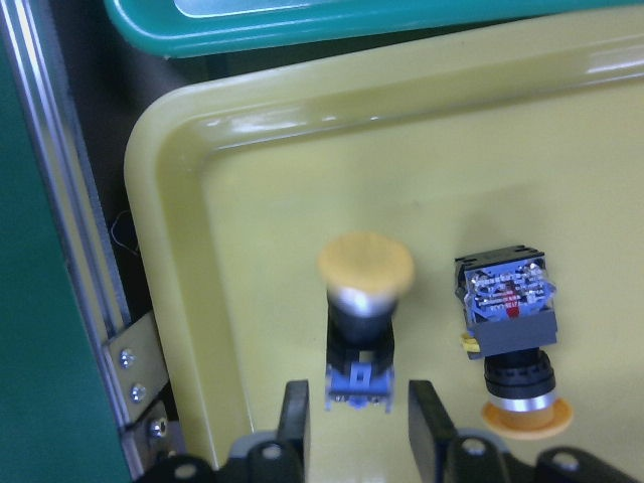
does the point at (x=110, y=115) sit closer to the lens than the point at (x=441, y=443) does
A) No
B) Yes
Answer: A
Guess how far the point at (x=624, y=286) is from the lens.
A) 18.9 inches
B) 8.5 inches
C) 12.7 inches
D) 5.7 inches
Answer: B
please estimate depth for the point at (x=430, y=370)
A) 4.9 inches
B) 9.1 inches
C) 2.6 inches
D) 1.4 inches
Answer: B
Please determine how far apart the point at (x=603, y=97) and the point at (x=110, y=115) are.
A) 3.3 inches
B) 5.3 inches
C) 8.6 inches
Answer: C
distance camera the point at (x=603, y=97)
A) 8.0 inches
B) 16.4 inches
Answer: A
